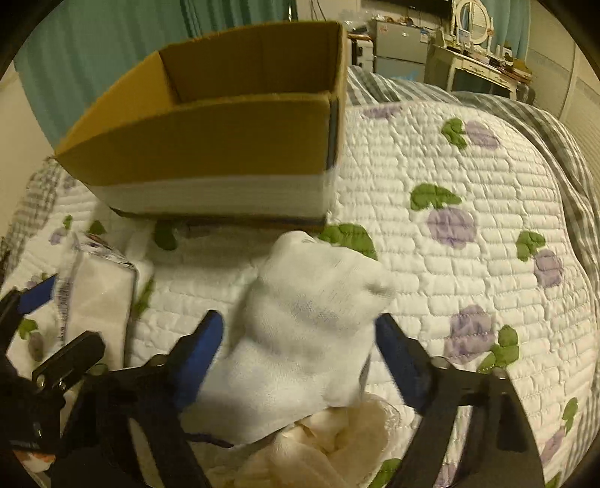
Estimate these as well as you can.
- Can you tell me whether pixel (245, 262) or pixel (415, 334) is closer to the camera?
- Pixel (415, 334)
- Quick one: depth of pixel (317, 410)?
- 89 millimeters
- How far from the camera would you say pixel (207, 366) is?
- 85 millimeters
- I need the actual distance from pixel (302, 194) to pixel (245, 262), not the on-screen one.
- 67 millimeters
